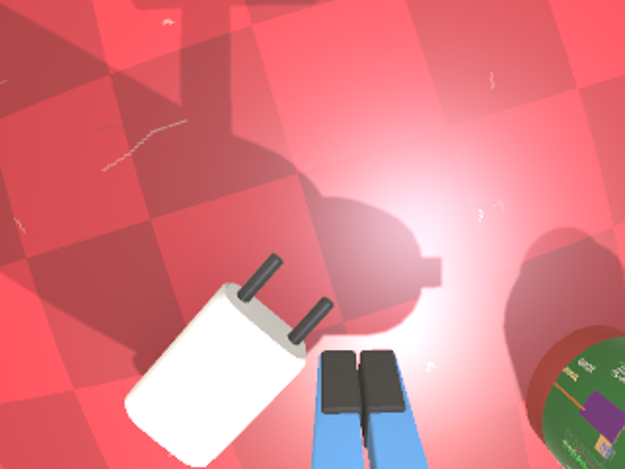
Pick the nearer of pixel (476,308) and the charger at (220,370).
The charger at (220,370).
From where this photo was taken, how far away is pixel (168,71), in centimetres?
About 15.8 centimetres.
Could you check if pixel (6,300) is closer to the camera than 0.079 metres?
No.
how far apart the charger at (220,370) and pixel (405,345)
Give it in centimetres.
About 6.0 centimetres.
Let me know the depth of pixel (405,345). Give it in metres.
About 0.168 metres.
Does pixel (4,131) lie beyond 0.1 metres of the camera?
Yes.
